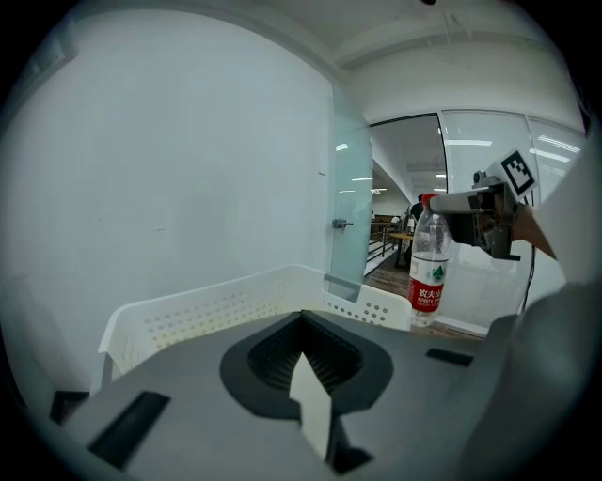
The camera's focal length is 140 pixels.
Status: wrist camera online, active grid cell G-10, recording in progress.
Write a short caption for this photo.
Gripper holding a bottle near a basket

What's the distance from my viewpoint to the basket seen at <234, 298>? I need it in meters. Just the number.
0.241

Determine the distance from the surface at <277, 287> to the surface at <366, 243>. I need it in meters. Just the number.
1.694

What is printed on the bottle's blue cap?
The bottle's cap is red, not blue, and no printing can be made out on it.

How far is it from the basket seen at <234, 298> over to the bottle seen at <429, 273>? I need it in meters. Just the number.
0.328

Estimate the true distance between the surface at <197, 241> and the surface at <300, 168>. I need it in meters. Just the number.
0.781

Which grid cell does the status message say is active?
G-10

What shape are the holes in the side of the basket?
The holes in the basket are small and round.

